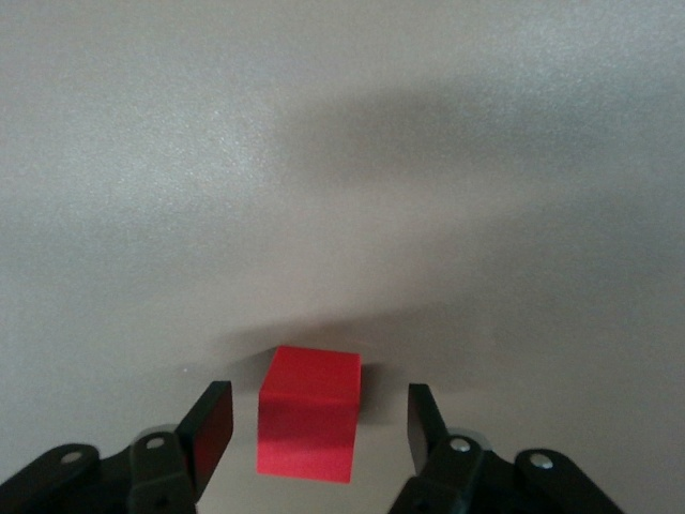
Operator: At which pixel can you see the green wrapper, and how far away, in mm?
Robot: I can't find the green wrapper in this picture.
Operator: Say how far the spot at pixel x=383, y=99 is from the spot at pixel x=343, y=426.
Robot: Estimated: 117 mm.
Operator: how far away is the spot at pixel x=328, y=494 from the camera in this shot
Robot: About 190 mm from the camera.
